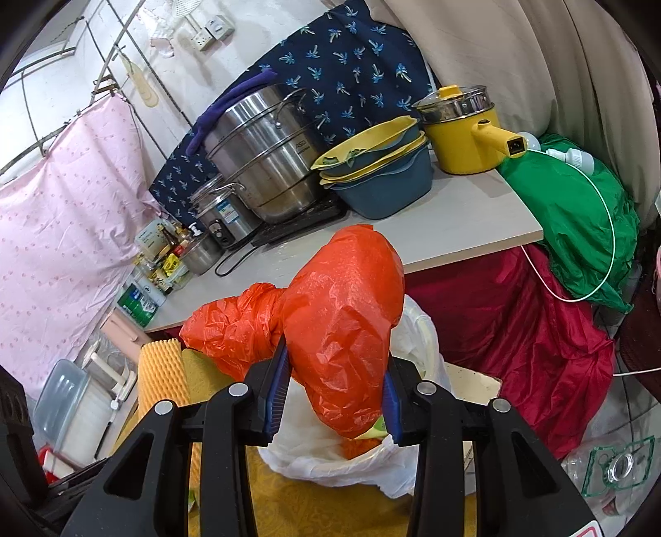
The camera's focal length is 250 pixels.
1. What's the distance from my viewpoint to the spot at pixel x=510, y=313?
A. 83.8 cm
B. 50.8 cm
B.
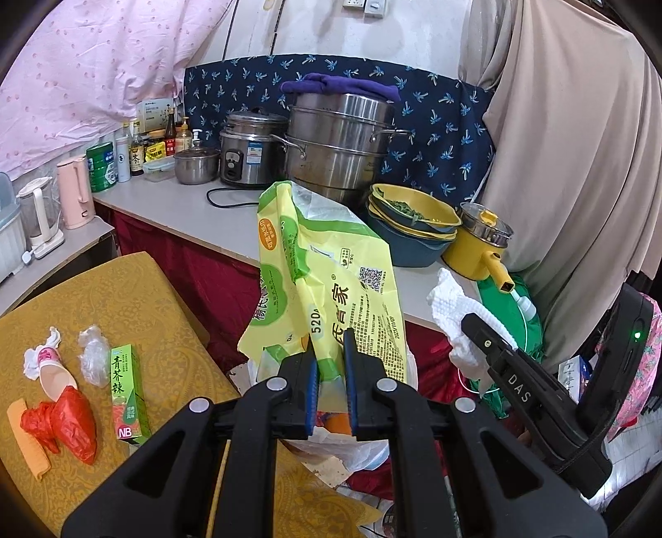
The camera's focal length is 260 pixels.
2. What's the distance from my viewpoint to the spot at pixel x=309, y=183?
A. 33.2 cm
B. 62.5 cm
B.
